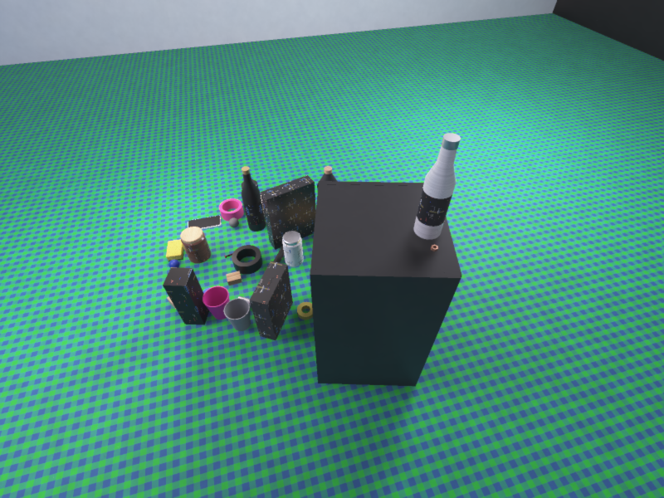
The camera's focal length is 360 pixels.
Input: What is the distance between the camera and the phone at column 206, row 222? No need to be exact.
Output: It's 161cm away.
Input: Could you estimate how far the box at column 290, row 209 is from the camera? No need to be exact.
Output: It's about 141cm away.
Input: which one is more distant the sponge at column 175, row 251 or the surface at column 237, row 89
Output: The surface at column 237, row 89 lies farther out.
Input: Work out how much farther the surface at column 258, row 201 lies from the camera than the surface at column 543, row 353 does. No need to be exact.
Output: The surface at column 258, row 201 is farther by 29cm.
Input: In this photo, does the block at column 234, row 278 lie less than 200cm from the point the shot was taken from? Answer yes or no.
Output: Yes.
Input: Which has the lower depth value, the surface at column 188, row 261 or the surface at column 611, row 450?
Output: I'd say the surface at column 611, row 450.
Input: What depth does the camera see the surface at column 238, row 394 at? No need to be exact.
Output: Approximately 111cm.
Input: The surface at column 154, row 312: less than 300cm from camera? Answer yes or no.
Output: Yes.
